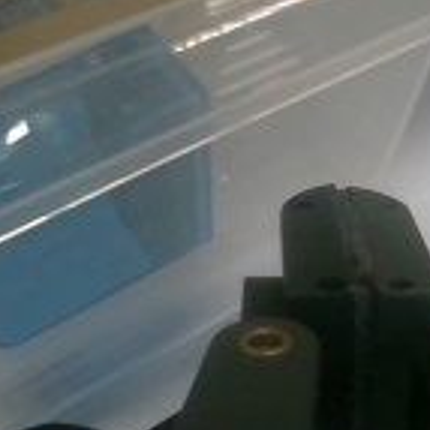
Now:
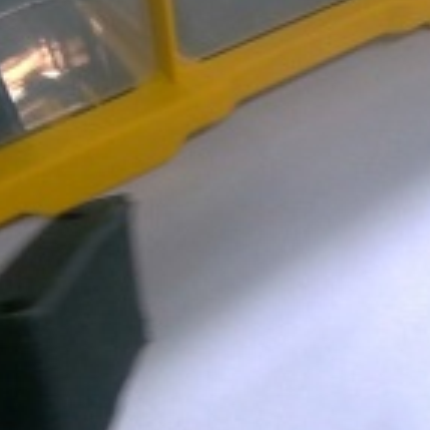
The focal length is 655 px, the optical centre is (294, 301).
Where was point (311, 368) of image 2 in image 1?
hidden
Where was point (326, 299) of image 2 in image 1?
hidden
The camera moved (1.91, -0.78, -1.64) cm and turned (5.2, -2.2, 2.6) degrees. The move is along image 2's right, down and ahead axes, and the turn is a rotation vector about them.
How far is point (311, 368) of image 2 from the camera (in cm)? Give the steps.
Match in image 1: hidden, so can't triangulate
Depth by eye ~ 19.7 cm
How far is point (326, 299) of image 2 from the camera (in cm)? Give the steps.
Match in image 1: hidden, so can't triangulate
Depth by eye ~ 21.1 cm
